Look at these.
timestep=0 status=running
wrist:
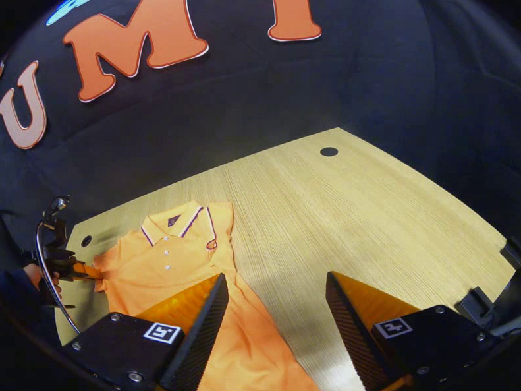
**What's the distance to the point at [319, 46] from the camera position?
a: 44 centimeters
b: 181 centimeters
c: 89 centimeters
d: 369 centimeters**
a

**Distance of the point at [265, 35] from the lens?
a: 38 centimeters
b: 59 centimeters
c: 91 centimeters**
a

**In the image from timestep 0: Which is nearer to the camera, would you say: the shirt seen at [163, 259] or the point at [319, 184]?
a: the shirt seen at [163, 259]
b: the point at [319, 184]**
a

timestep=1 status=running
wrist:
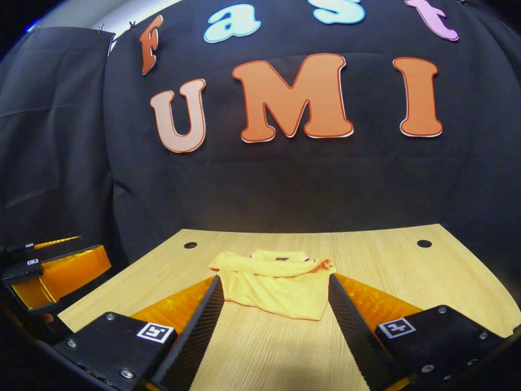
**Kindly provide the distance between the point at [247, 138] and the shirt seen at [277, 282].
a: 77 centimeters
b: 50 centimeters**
b

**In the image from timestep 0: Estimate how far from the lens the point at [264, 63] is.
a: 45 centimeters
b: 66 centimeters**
a

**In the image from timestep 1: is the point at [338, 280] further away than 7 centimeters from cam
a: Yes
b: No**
a

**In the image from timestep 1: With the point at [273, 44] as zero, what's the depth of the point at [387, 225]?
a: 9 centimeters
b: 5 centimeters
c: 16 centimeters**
c

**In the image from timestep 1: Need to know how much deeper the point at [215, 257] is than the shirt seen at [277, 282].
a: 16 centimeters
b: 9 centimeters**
a

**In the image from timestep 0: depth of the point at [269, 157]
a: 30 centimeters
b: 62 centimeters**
b

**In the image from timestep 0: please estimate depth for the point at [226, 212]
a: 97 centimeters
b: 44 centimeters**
b

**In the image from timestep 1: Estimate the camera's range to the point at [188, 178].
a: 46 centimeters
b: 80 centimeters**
b

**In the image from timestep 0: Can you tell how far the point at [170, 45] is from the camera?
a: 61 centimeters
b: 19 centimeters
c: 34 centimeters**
c

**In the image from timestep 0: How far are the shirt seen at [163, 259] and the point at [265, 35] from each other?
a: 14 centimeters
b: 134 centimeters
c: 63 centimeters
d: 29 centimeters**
c

